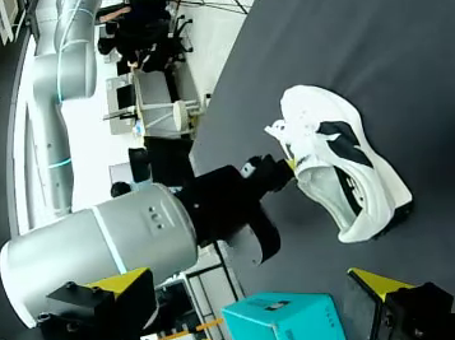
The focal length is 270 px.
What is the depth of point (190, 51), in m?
3.21
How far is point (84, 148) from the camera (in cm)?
320.2
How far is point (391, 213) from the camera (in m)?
0.32
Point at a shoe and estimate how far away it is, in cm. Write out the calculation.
Position in the image: (316, 124)
Edges: (298, 184), (366, 140)
Size in pixels = √((366 − 298)² + (184 − 140)²) = 81 px
Real size ≈ 12.3 cm
Depth = focal length × real size / size in pixels = 270 × 12.3 / 81 = 41.0 cm
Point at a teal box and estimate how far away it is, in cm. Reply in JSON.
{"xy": [287, 334], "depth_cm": 46.9}
